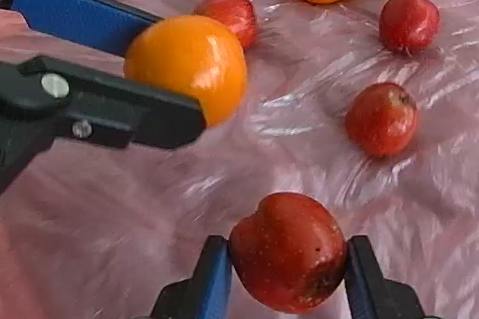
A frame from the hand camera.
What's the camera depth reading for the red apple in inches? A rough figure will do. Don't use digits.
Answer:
four inches
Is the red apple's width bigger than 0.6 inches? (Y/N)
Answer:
Y
